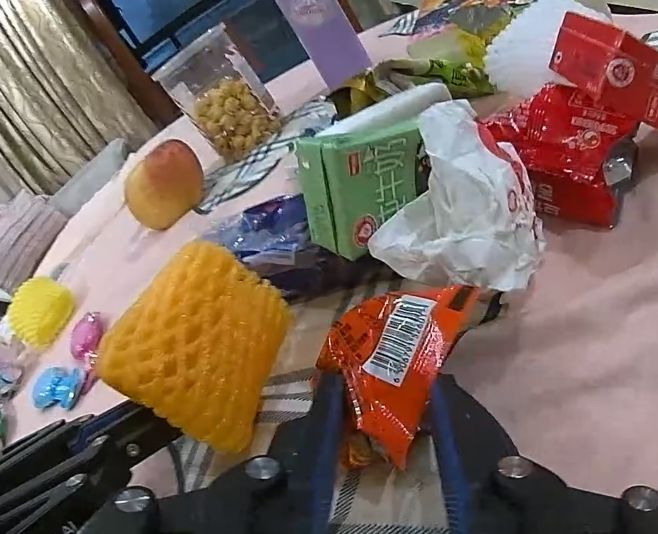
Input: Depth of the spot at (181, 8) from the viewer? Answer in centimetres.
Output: 324.6
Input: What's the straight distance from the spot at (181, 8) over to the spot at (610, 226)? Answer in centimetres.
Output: 412.6
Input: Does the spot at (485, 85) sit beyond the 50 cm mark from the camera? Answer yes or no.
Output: No.
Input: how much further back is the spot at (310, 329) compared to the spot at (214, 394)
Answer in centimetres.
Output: 6.8
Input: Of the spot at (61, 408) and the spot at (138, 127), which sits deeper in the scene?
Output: spot at (138, 127)
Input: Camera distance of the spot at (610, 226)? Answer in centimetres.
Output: 14.7
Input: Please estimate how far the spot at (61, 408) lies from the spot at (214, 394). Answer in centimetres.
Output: 25.2
